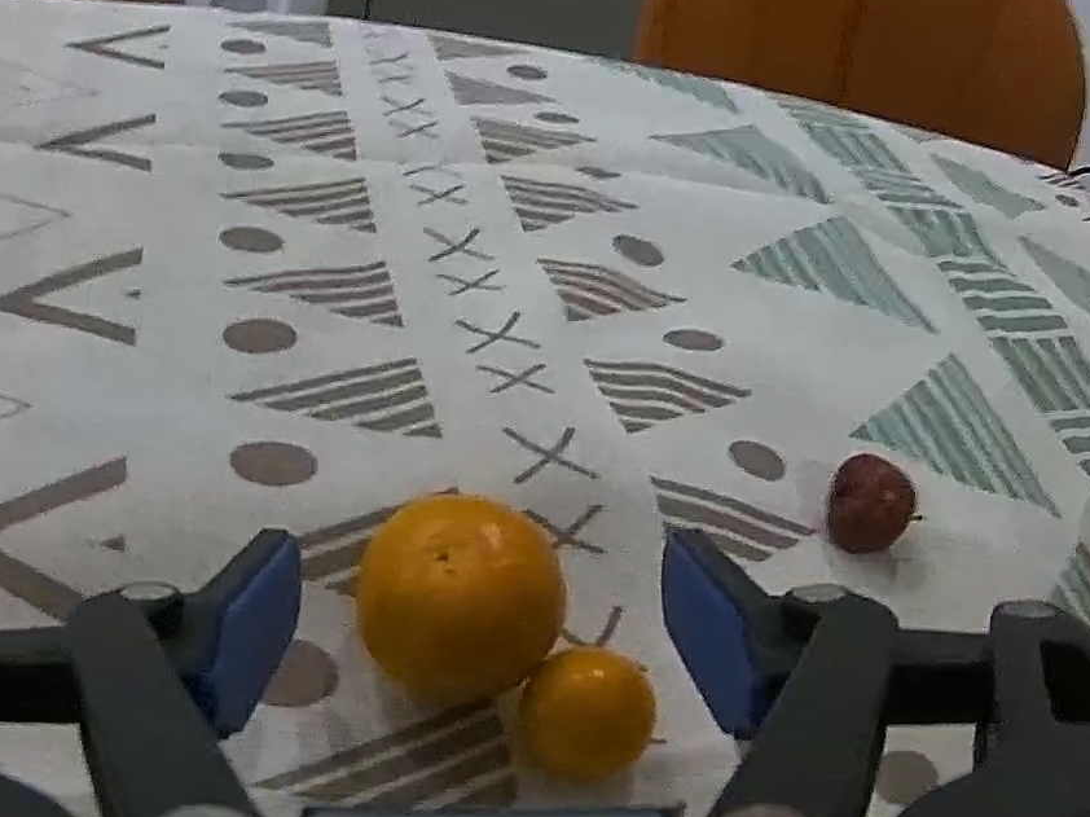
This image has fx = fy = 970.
Edge to edge, how wide is the orange at pixel x=464, y=598? Use centimeters.
=> 4
what is distance of the orange at pixel x=464, y=598 to the camera
Use centimeters.
=> 16
From the orange at pixel x=464, y=598, how far is the small red fruit at pixel x=873, y=499? Use centimeters.
=> 12
